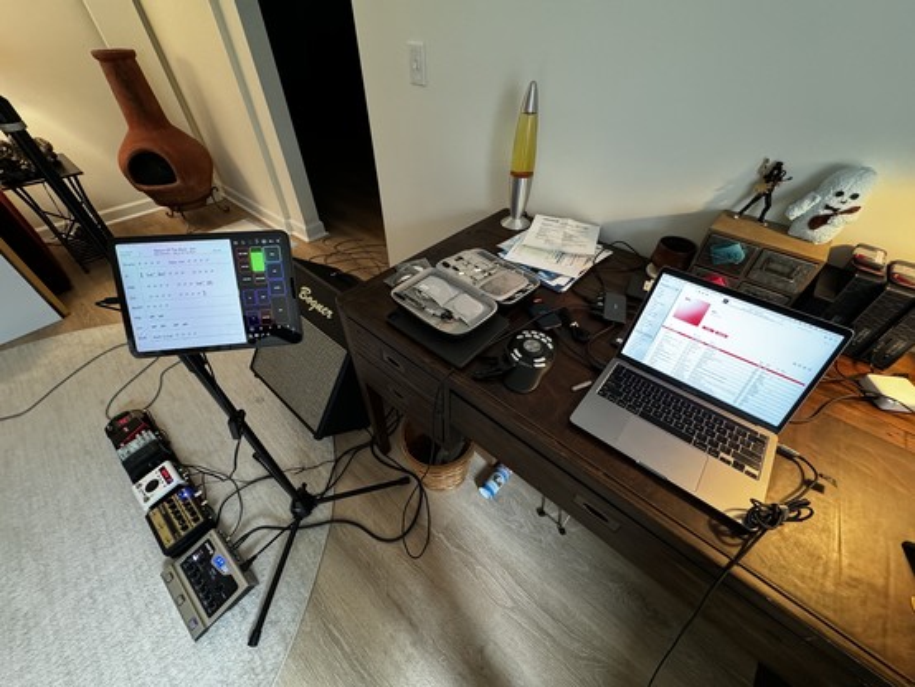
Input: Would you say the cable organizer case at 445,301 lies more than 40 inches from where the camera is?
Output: No
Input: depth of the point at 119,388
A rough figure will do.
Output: 56 inches
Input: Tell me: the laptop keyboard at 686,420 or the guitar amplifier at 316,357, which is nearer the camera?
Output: The laptop keyboard
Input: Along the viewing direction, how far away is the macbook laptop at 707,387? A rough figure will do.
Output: 26 inches
